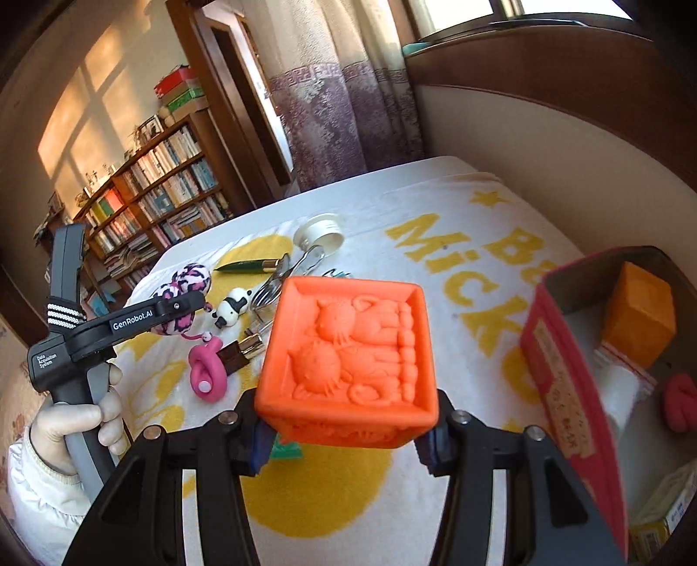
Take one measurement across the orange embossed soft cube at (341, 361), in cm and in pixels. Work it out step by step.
True size ≈ 5.4 cm
Endpoints: (265, 357), (433, 368)
Apparent size = sqrt((433 - 265)^2 + (368 - 357)^2) = 168 px
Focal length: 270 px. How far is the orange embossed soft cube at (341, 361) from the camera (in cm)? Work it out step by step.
Distance from the camera = focal length * true size / apparent size = 270 * 5.4 / 168 = 8.7 cm
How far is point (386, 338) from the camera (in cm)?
8.7
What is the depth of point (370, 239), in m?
0.33
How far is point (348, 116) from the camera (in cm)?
64.1
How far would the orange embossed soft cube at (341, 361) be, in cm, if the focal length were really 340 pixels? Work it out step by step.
Distance from the camera = focal length * true size / apparent size = 340 * 5.4 / 168 = 10.9 cm
